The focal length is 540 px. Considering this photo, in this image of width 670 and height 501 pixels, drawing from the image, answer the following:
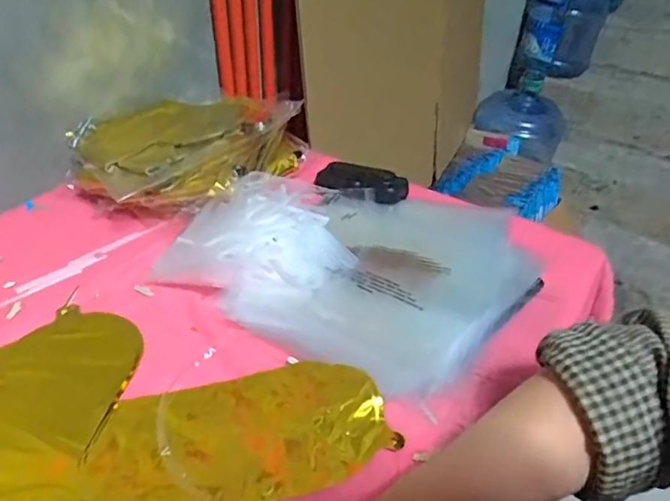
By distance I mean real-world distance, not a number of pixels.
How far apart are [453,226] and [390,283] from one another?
0.113 m

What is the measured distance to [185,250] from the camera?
523mm

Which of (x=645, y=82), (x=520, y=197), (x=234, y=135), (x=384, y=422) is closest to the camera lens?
(x=384, y=422)

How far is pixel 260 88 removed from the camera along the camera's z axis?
0.909 meters

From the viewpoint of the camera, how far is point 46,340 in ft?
1.570

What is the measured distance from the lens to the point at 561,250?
55.2 cm

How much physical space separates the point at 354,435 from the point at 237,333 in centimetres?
15.0

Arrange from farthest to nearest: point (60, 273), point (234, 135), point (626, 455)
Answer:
point (234, 135)
point (60, 273)
point (626, 455)

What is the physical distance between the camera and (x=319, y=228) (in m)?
0.549

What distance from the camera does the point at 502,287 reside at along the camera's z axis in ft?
1.591

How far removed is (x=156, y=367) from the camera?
45.7 centimetres

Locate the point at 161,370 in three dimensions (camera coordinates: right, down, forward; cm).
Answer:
(-14.6, 10.1, 45.5)

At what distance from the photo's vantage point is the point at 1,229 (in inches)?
24.09

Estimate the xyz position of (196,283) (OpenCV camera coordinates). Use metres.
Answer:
(-0.133, 0.032, 0.518)

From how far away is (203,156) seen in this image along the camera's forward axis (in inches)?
24.77

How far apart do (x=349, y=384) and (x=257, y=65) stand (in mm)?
638

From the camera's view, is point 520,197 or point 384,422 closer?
point 384,422

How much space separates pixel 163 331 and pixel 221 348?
6.1 cm

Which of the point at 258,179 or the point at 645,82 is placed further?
the point at 645,82

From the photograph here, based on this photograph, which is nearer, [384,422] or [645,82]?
[384,422]

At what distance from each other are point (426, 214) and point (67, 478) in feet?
1.319

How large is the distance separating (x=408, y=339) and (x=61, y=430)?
0.894 feet

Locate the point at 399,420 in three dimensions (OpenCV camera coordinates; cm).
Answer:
(4.8, 12.5, 39.7)
